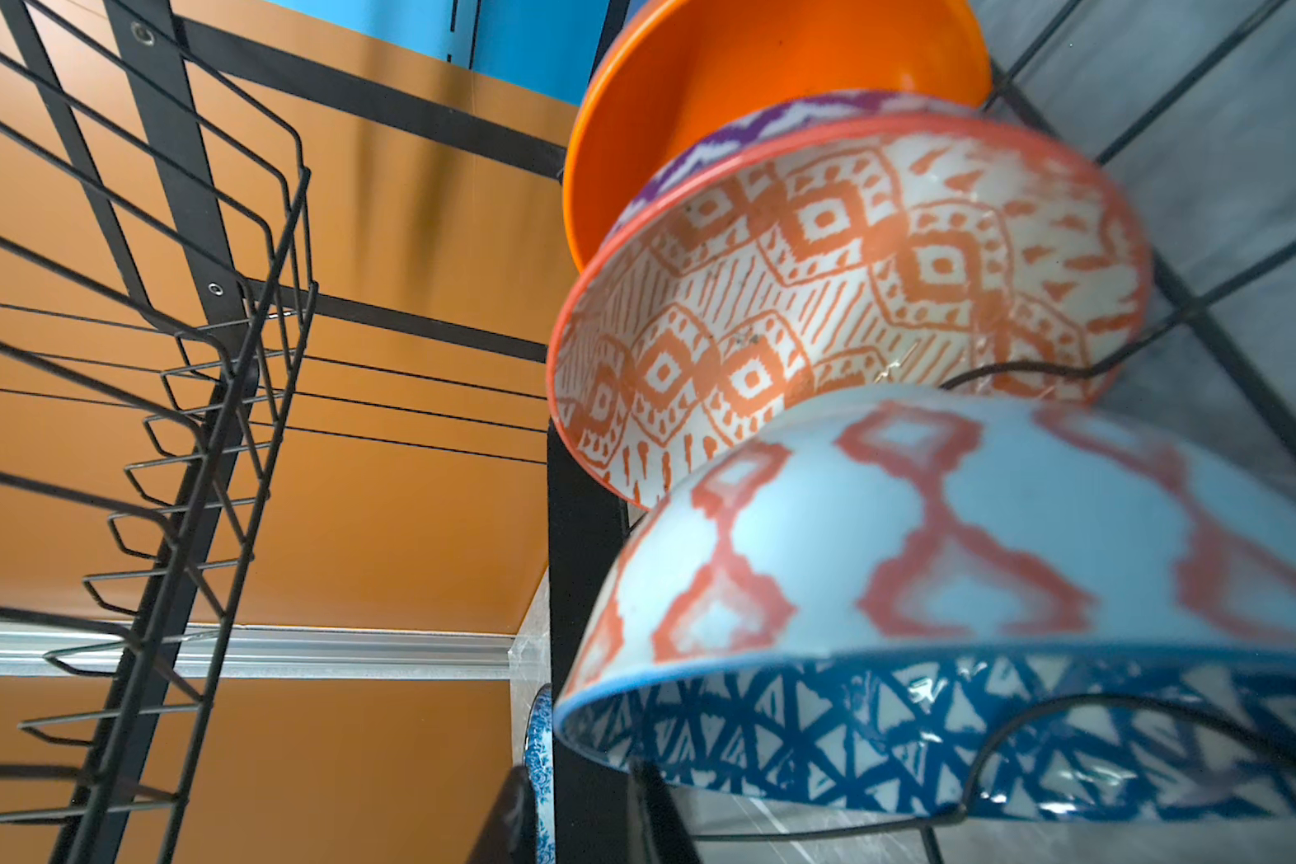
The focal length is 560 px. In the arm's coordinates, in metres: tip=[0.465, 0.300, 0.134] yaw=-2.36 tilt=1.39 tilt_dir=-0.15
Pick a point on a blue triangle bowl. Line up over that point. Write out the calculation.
Blue triangle bowl: pixel (964, 551)
Going straight down, the gripper lands at: (997, 778)
Gap right in the picture ≈ 0.065 m (measured parallel to the ground, though from here the point appears left of the landing spot)
Gap up in the picture ≈ 0.021 m
Picture right, in the arm's axes = (cos(yaw), sin(yaw)) = (cos(-2.36), sin(-2.36)) = (-0.710, -0.704)
Picture up, in the arm's axes = (-sin(yaw), cos(yaw)) = (0.704, -0.710)
Move = gap right × picture right + gap up × picture up = 0.065 × (-0.710, -0.704) + 0.021 × (0.704, -0.710) = (-0.031, -0.061) m
New position = tip + move = (0.465, 0.300) + (-0.031, -0.061) = (0.434, 0.239) m
Length of the move = √((-0.031)² + (-0.061)²) = 0.068 m
Already lined up (within 0.02 m)? 0.068 ≥ 0.02, so no
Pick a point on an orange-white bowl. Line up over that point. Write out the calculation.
Orange-white bowl: pixel (834, 279)
Going straight down, the gripper lands at: (997, 778)
Gap right in the picture ≈ 0.014 m (measured parallel to the ground, though from here the point appears left of the landing spot)
Gap up in the picture ≈ 0.113 m
Picture right, in the arm's axes = (cos(yaw), sin(yaw)) = (cos(-2.36), sin(-2.36)) = (-0.710, -0.704)
Picture up, in the arm's axes = (-sin(yaw), cos(yaw)) = (0.704, -0.710)
Move = gap right × picture right + gap up × picture up = 0.014 × (-0.710, -0.704) + 0.113 × (0.704, -0.710) = (0.070, -0.090) m
New position = tip + move = (0.465, 0.300) + (0.070, -0.090) = (0.535, 0.210) m
Length of the move = √(0.070² + (-0.090)²) = 0.114 m
Already lined up (within 0.02 m)? 0.114 ≥ 0.02, so no
